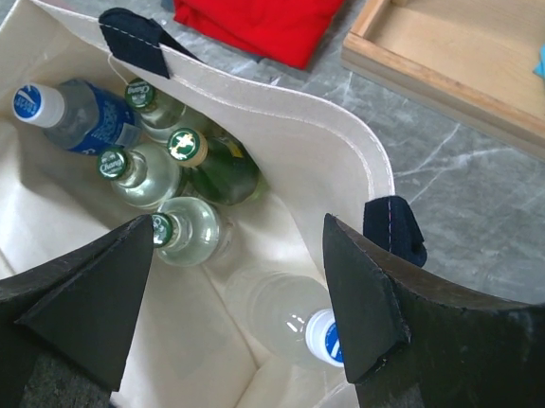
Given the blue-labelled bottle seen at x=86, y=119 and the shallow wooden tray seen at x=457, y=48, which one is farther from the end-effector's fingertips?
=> The shallow wooden tray.
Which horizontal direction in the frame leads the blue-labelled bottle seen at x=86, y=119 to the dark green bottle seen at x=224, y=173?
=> Right.
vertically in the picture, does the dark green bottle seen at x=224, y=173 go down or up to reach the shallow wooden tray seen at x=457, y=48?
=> Up.
